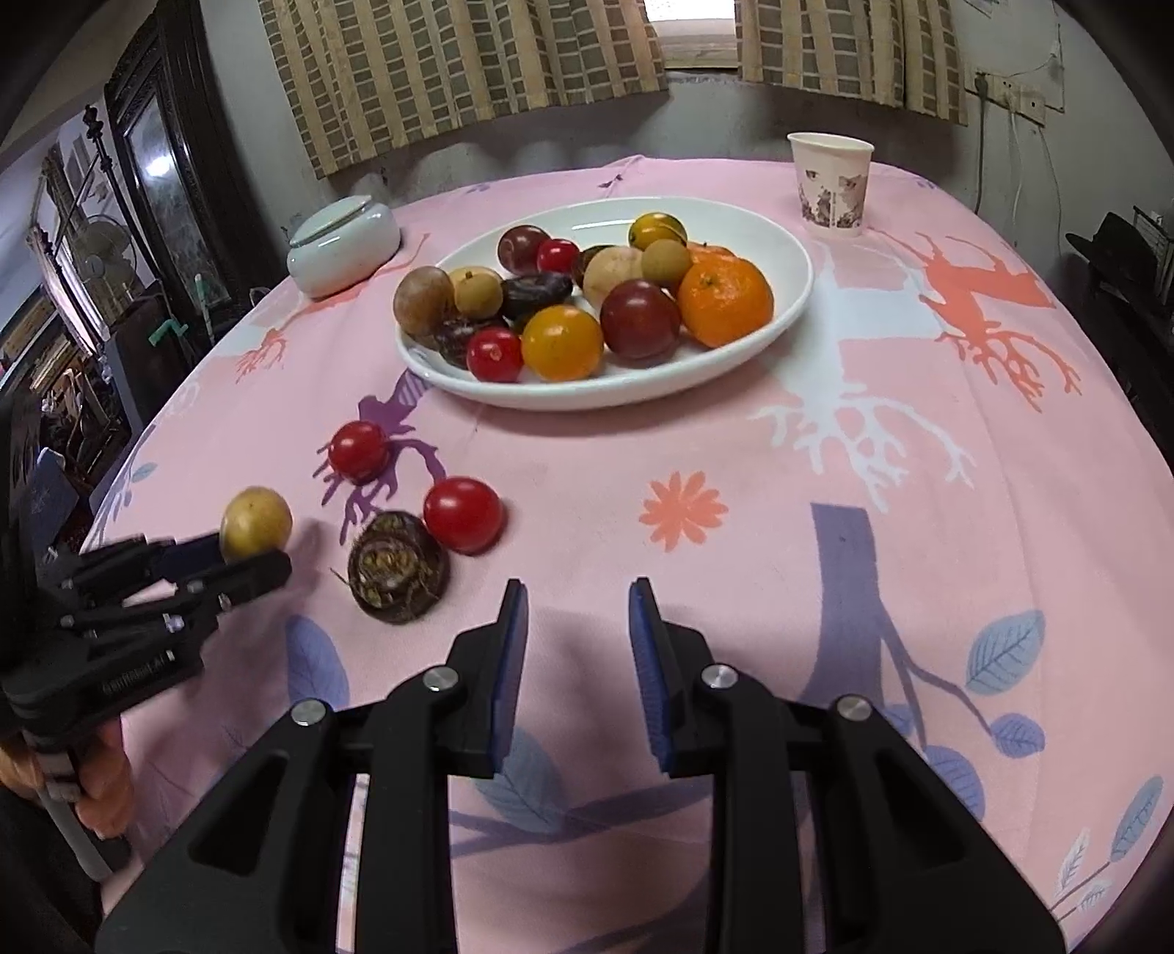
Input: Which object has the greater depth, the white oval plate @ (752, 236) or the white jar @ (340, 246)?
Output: white jar
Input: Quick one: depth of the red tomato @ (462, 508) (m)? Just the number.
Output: 0.165
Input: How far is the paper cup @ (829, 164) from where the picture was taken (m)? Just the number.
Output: 0.238
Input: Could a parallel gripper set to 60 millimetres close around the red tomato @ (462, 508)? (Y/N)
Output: Y
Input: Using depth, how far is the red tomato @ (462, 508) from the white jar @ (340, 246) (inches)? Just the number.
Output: 15.5
